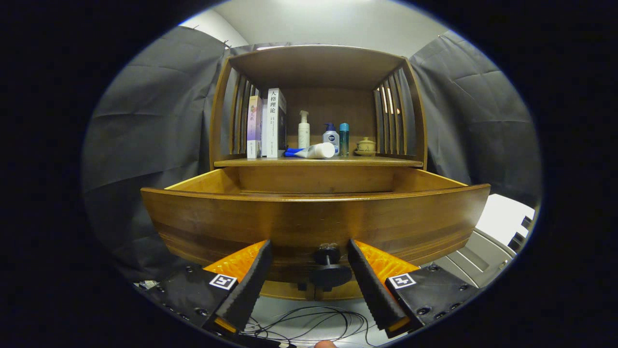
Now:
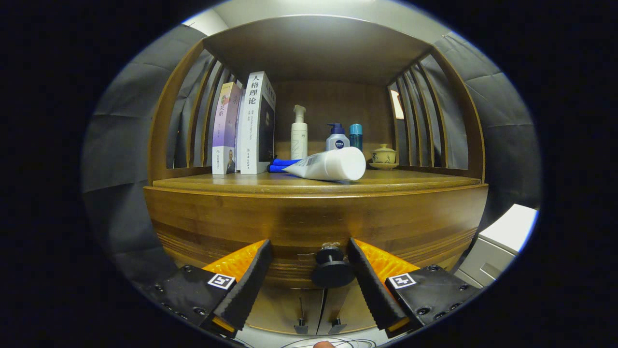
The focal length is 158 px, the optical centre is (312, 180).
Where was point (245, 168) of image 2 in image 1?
[269, 154]
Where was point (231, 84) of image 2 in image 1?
[256, 97]
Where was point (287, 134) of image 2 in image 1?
[295, 130]
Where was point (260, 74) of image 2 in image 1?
[276, 90]
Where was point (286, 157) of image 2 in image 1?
[295, 146]
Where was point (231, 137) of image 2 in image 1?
[258, 134]
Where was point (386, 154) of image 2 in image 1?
[366, 145]
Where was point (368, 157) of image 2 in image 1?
[354, 147]
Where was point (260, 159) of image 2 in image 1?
[279, 148]
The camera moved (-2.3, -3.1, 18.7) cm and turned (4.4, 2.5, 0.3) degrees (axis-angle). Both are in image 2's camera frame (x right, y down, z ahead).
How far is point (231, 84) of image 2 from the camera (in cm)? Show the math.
In image 1: (256, 97)
Lens distortion: too large to triangulate
Estimated depth ≈ 25.4 cm
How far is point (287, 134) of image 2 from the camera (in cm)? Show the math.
In image 1: (295, 130)
Lens distortion: too large to triangulate
Estimated depth ≈ 47.2 cm
